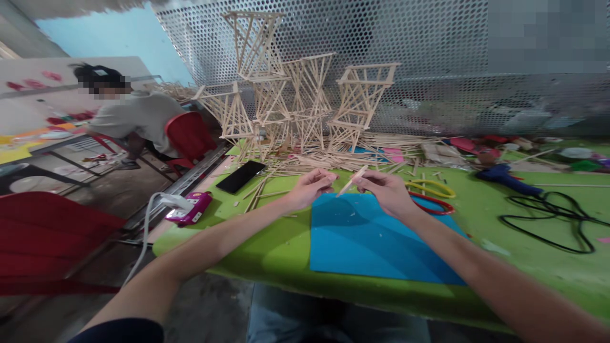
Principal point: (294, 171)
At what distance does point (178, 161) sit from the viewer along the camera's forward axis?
4.510 feet

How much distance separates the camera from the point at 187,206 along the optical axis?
34.5cm

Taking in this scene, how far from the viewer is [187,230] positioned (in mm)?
340

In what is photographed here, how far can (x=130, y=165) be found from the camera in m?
1.442

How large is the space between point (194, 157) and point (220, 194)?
3.997 feet

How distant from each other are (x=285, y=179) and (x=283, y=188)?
4.9 centimetres

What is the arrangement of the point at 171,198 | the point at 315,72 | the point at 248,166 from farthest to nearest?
the point at 248,166, the point at 315,72, the point at 171,198

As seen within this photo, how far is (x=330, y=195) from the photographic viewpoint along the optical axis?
39.3cm

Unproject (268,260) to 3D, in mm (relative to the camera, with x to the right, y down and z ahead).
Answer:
(-49, 221, 280)

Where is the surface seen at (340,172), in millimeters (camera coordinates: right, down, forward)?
(141, 3, 465)

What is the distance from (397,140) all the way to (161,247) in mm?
819

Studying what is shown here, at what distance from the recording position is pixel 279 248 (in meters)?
0.293

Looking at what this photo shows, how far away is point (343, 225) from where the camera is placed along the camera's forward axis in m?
0.327

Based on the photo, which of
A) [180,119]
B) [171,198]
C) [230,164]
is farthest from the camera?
[180,119]

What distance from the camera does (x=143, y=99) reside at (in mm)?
989

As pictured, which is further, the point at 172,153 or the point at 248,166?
the point at 172,153

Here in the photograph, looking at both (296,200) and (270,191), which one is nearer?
(296,200)

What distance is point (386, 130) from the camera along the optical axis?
0.616m

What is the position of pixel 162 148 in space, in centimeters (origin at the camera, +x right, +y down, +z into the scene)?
(-104.2, -24.3, 118.6)

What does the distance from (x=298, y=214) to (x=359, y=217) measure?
0.455 ft

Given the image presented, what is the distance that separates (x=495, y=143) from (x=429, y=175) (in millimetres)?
394

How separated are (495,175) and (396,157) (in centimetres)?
24.2

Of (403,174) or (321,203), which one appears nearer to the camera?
(321,203)
